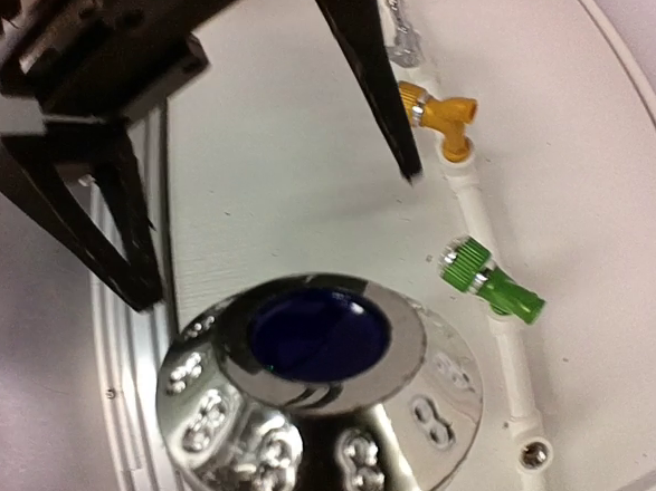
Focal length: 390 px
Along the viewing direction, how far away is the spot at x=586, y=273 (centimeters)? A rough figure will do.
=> Its depth is about 38 centimeters.
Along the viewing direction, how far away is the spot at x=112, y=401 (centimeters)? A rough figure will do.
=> Its depth is about 33 centimeters.
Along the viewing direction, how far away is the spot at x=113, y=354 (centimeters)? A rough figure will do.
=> Its depth is about 35 centimeters.
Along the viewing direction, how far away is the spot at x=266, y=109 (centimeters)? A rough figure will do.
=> Its depth is about 43 centimeters.
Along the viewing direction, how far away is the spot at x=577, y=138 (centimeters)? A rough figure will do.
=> Its depth is about 42 centimeters.
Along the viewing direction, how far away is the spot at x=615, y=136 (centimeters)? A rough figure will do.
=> Its depth is about 42 centimeters.
